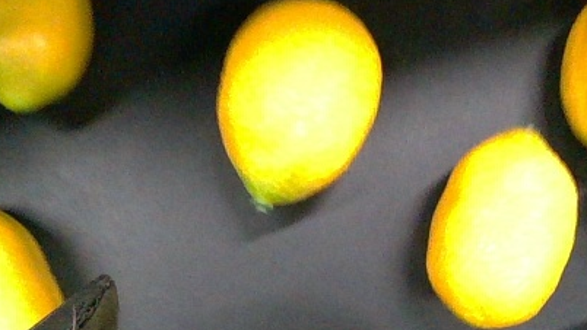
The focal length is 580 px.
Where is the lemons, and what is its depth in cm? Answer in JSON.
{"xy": [297, 98], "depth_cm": 20.4}
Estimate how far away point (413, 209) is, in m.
0.26
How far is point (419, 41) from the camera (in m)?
0.28
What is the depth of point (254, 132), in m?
0.21
